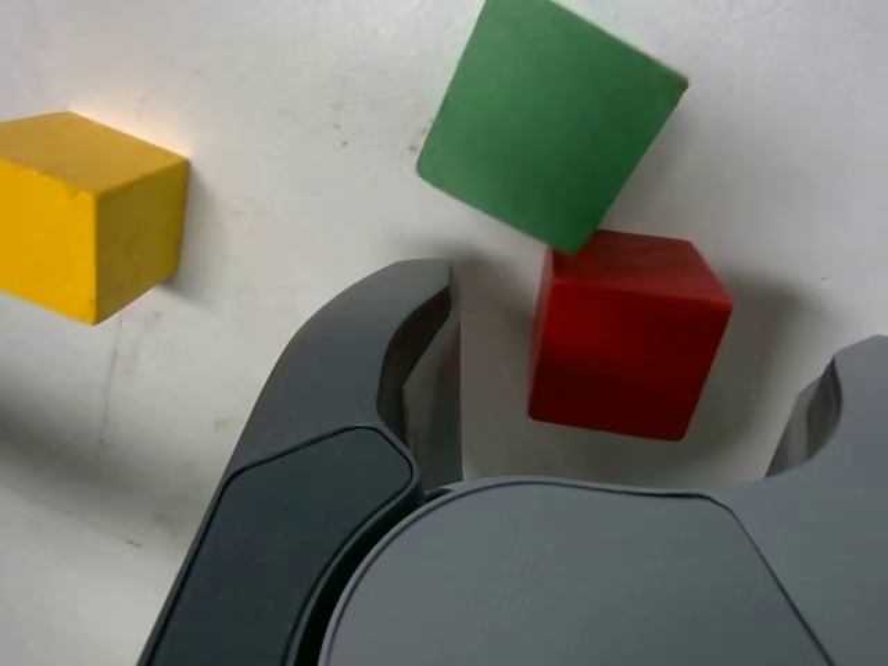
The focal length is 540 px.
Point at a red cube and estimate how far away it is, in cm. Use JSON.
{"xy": [633, 311], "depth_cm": 11.0}
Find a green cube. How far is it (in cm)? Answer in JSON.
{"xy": [552, 111], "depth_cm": 10.1}
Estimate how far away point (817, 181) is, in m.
0.133
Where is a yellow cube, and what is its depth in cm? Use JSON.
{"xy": [90, 194], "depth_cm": 12.9}
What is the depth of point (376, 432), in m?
0.075
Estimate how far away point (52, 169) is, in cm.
13.2
